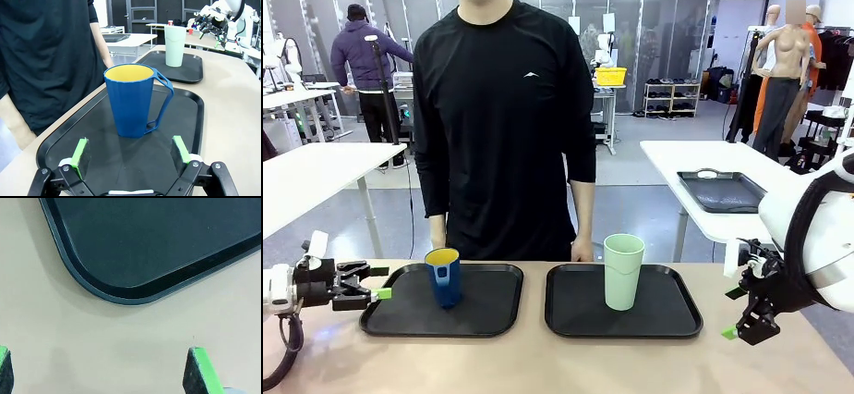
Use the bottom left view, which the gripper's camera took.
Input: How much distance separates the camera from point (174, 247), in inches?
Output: Approx. 10.6 in
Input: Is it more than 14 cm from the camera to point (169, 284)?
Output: Yes
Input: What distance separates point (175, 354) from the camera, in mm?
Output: Approx. 266 mm
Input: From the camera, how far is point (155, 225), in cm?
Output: Approx. 26.4 cm
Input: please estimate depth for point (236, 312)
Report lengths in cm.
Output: Approx. 29.3 cm
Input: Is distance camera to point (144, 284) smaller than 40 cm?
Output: Yes
